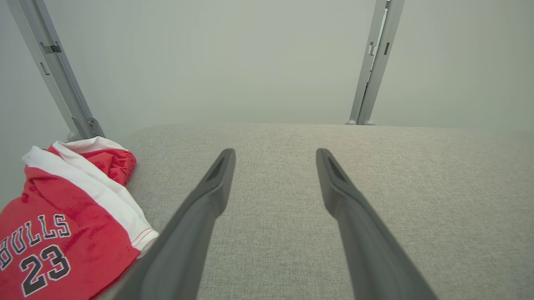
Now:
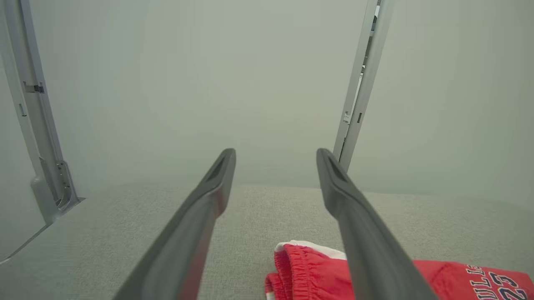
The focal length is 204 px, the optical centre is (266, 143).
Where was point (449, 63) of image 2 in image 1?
out of view
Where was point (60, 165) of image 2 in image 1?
[91, 122]
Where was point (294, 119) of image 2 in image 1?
[312, 55]
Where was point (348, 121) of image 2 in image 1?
[373, 53]
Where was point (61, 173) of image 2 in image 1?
[93, 130]
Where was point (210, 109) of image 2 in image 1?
[222, 52]
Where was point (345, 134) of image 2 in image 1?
[371, 67]
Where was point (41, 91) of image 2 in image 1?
[59, 51]
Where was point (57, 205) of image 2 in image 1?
hidden
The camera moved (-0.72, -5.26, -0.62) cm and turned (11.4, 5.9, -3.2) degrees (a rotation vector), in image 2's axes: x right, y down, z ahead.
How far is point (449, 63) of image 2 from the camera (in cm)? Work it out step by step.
In image 1: out of view, so can't triangulate
Estimated depth ≈ 62.4 cm
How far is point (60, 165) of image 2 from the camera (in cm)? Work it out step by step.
In image 1: (91, 122)
Lens distortion: too large to triangulate
Estimated depth ≈ 69.9 cm
